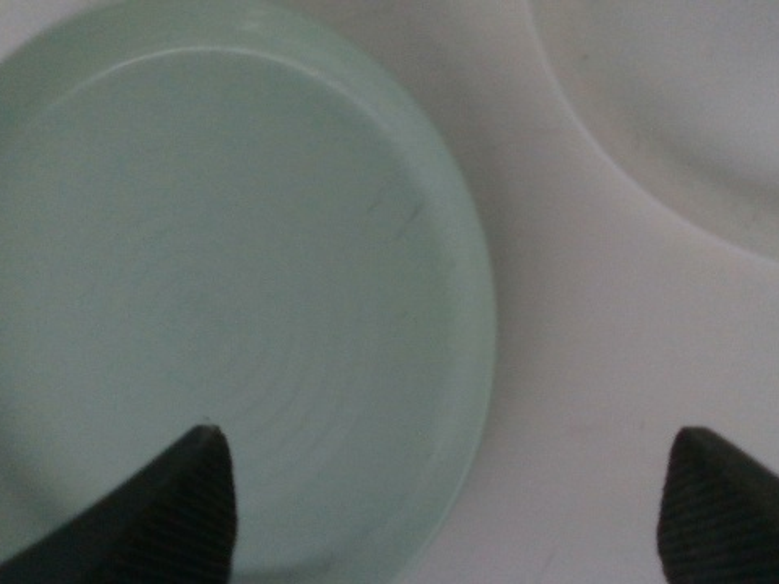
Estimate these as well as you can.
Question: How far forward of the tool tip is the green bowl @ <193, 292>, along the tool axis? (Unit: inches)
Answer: Approx. 4.1 in

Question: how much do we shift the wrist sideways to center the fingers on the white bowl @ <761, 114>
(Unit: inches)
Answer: 3.5 in right

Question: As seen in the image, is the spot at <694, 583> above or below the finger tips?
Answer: Below

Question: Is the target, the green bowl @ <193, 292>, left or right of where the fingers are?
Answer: Left

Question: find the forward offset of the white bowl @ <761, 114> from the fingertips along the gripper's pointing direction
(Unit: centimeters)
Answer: Approx. 9.9 cm

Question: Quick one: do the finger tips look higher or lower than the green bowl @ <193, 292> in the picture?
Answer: Lower

